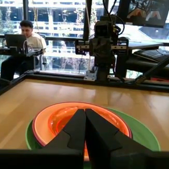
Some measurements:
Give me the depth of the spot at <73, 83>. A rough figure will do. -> around 77 cm
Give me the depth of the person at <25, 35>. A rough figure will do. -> around 218 cm
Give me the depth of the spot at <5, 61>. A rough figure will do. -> around 233 cm
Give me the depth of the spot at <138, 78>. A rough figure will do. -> around 76 cm
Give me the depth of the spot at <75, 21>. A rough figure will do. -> around 294 cm
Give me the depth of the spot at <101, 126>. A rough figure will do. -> around 8 cm
